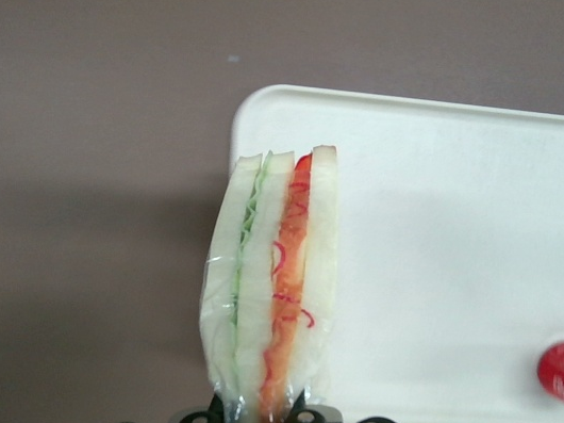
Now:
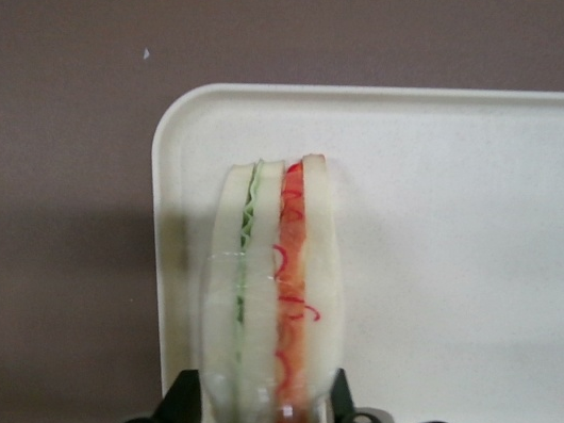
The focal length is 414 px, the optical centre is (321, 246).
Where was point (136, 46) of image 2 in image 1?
[226, 54]
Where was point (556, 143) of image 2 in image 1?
[505, 143]
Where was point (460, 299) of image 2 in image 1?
[432, 245]
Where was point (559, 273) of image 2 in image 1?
[501, 232]
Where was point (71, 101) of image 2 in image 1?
[178, 89]
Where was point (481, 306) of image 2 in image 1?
[447, 251]
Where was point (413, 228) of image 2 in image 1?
[404, 194]
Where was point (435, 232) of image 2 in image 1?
[419, 198]
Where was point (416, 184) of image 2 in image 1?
[409, 164]
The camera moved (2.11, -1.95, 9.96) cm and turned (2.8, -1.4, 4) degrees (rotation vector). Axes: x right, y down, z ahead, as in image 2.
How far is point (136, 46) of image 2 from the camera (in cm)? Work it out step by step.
In image 1: (226, 54)
Lens distortion: small
With the camera's turn undone = (226, 54) rotated by (-2.8, 1.4, -4) degrees = (226, 86)
Disparity in x = 226 - 136 = 90 px
Pixels from centre = 226 - 321 = -95 px
Depth = (focal length * move right - pixels from centre * move ahead) / disparity = (414 * 2.11 - (-95) * 9.96) / 90 = (873.54 - (-946.2)) / 90 = 1819.74 / 90 = 20.2 cm
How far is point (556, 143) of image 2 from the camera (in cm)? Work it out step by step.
In image 1: (505, 143)
Lens distortion: small
With the camera's turn undone = (505, 143) rotated by (-2.8, 1.4, -4) degrees = (508, 150)
Disparity in x = 508 - 556 = -48 px
Pixels from centre = 508 - 321 = 187 px
Depth = (focal length * move right - pixels from centre * move ahead) / disparity = (414 * 2.11 - 187 * 9.96) / (-48) = (873.54 - 1862.52) / (-48) = -988.98 / (-48) = 20.6 cm
